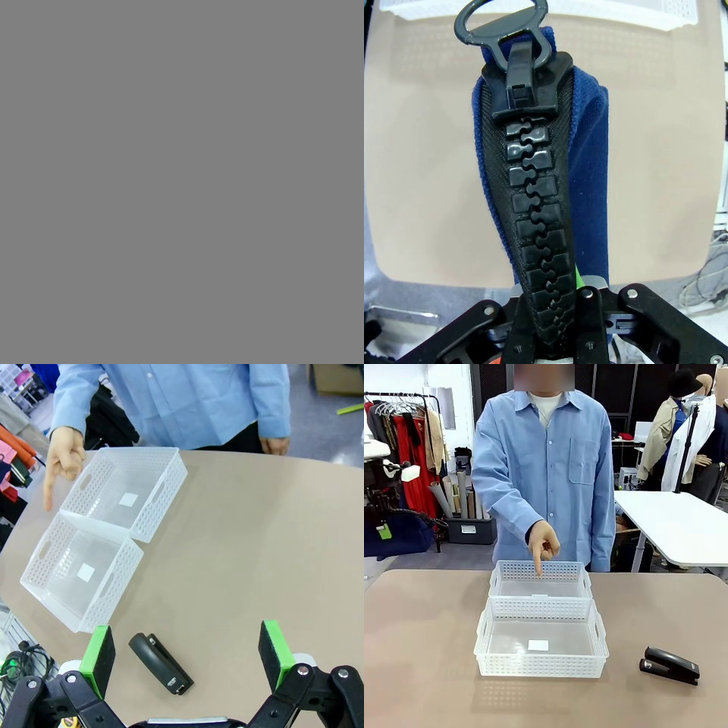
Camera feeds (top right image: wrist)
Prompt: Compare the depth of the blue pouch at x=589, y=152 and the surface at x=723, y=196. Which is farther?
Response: The surface at x=723, y=196 is the farther one.

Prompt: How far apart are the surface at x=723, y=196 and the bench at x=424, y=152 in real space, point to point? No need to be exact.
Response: I'd say 65 cm.

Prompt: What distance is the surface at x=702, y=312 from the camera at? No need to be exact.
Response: That's 150 cm.

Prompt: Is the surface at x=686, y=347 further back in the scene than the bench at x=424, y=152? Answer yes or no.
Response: No

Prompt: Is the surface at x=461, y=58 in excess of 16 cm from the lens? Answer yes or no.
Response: Yes

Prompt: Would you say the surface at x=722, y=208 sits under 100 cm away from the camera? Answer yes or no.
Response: Yes

